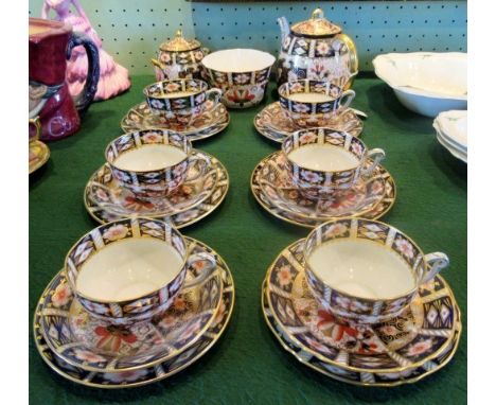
> Check whether the width of the gold rimmed saucer at column 154, row 369 is under 0.06 metres. Answer yes or no.
no
> The stacked saucer at column 134, row 304 — how wide is it in reality (m)? Just the number.
0.136
> Tell which is farther away: the white bowl at column 425, row 80 or the stacked saucer at column 134, row 304.
white bowl
> What distance separates the gold rimmed saucer at column 154, row 369 from the camera (m)? Just the number.
0.520
